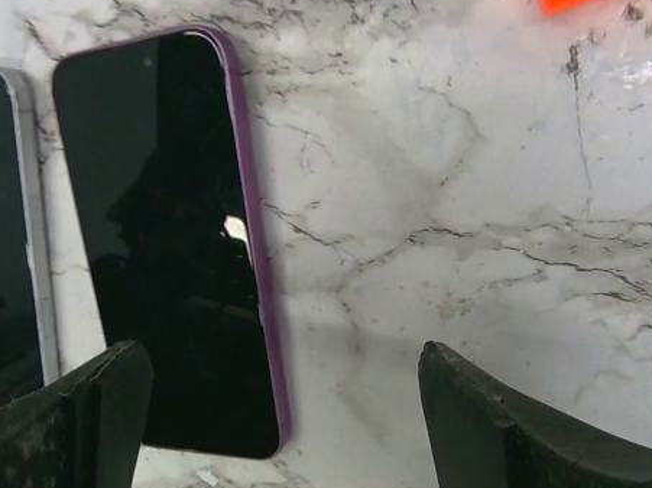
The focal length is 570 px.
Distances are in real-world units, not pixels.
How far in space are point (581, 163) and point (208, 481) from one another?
0.175 meters

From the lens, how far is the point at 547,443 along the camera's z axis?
7.9cm

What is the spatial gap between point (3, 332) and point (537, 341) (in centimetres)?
20.6

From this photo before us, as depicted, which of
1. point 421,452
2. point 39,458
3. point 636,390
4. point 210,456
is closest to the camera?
point 39,458

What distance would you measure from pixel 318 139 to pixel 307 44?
0.028 meters

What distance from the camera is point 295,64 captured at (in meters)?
0.175

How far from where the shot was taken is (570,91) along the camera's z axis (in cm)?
15.2

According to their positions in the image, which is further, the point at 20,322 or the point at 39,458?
the point at 20,322

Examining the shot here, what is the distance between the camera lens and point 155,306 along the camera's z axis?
7.87 inches

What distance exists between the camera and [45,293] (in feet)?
0.726

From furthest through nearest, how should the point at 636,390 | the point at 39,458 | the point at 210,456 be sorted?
the point at 210,456 > the point at 636,390 > the point at 39,458

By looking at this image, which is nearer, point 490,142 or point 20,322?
point 490,142

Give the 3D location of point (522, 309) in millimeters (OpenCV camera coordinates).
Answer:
(57, 19, 166)

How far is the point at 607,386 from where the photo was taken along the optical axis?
0.531ft

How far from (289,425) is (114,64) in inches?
5.37

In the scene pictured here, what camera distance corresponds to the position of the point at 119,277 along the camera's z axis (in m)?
0.203

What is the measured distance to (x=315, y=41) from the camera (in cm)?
17.2

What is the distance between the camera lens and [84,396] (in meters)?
0.102

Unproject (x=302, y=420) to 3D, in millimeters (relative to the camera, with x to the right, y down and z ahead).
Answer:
(-8, 63, 198)

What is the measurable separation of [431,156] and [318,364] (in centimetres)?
7.8

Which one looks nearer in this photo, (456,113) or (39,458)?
(39,458)

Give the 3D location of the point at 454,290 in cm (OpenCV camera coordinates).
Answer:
(3.9, 1.4, 17.2)

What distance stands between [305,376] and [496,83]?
11.0 cm
